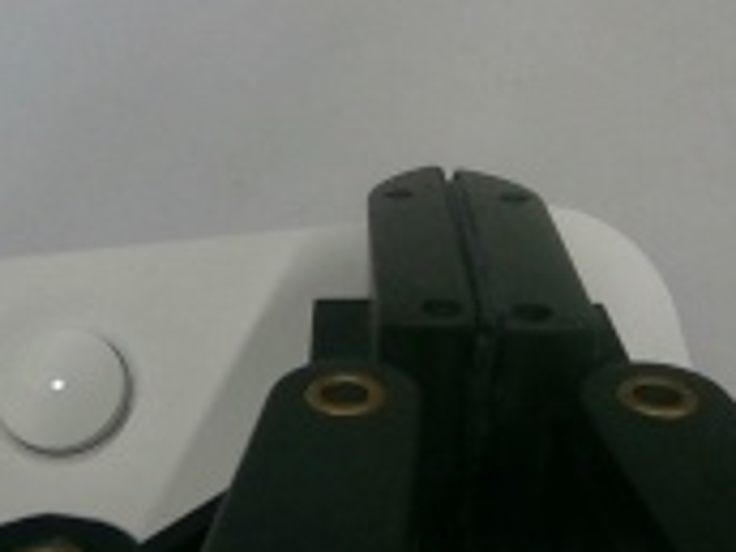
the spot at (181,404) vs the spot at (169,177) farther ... spot at (169,177)
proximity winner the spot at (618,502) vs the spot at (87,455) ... spot at (618,502)
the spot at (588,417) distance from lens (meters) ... 0.07
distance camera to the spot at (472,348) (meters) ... 0.08
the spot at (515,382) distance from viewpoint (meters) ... 0.08
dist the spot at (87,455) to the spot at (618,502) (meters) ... 0.06
